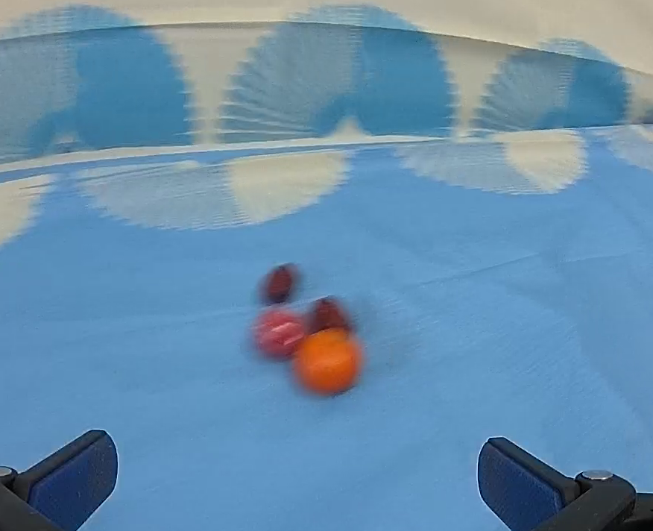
### Find the depth of the surface at x=351, y=130. (in inches)
24 inches

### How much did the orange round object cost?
Can't tell from the photo.

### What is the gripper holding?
The gripper isn't holding or touching anything.

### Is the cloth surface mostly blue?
Yes, mostly blue.

### Compute the depth of the pink-red fruit located at x=275, y=333 in camera coordinates. (in inches)
13 inches

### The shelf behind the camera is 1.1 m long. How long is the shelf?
1.1 m

